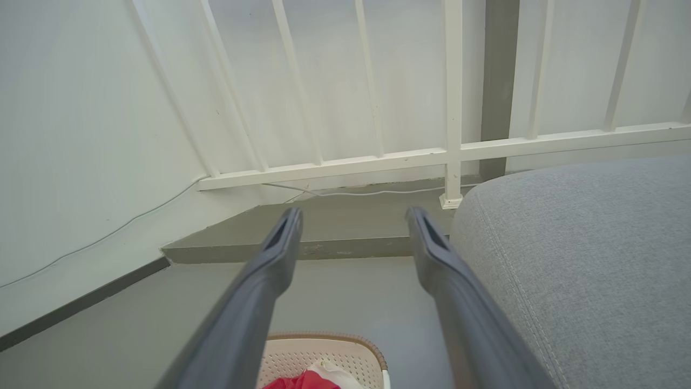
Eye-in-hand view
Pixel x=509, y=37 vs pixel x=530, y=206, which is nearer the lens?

Pixel x=530, y=206

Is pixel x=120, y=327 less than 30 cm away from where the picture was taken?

No

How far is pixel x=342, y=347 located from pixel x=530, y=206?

36.8 cm

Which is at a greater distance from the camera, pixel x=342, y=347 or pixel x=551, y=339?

Pixel x=342, y=347

